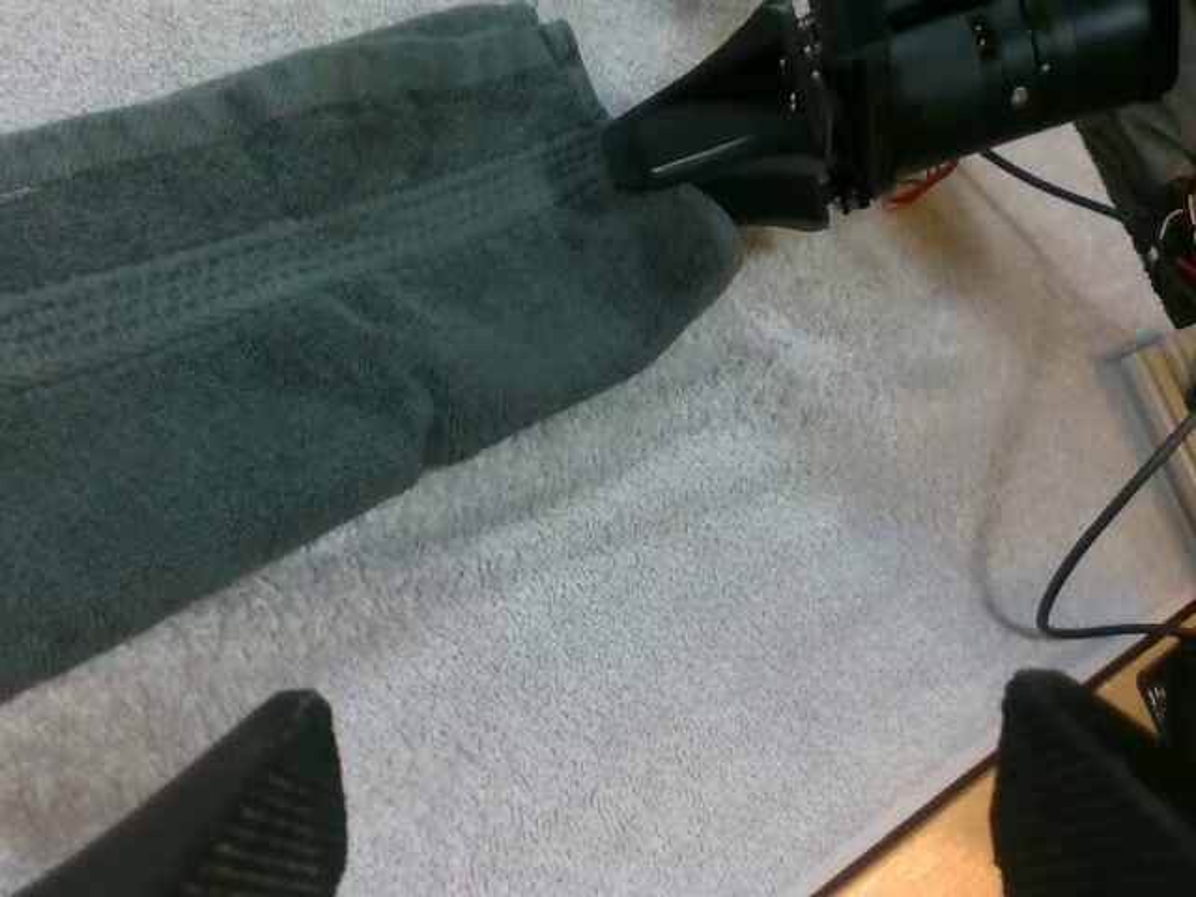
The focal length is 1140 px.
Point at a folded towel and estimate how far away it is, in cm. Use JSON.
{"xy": [281, 354], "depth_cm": 33.4}
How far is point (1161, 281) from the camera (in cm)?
61.9
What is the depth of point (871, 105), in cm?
34.1
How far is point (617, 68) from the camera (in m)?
0.45
